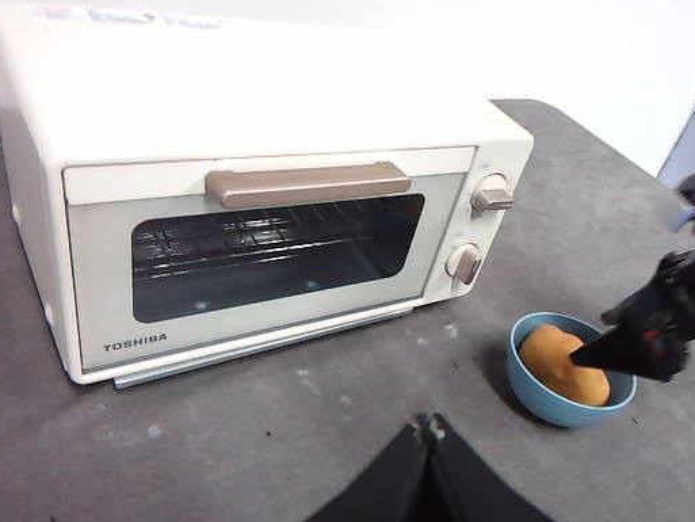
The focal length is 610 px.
[request] Moving the beige handle horizontally to reach the blue bowl located at (548,404): right or left?
[reply] right
[request] If a person carried the beige handle to the blue bowl located at (548,404), would they be moving it farther from the camera or closer to the camera?
[reply] farther
[request] To put the blue bowl located at (548,404) at the beige handle, which way in the frame must it move? Answer with up or down.
[reply] up
